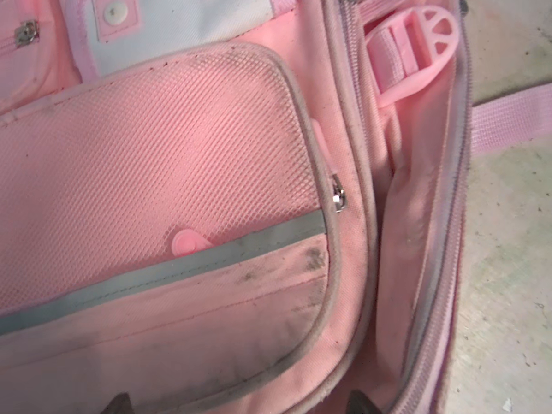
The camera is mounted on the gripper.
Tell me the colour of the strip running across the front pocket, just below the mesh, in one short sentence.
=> The strip is grey.
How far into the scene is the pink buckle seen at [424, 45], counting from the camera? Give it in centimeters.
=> 13.8 cm
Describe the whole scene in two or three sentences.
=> A pink bag with a mesh front pocket and several zips fills most of the view, resting on a pale, marked surface. Its fabric and piping show dark smudges, and a strap extends to the right. Dark tips, probably the gripper's, peek in at the bottom edge.
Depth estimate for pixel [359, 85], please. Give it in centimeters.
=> 14.0 cm
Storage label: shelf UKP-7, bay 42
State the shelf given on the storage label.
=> Shelf UKP-7
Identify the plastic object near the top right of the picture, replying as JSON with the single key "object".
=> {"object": "buckle"}
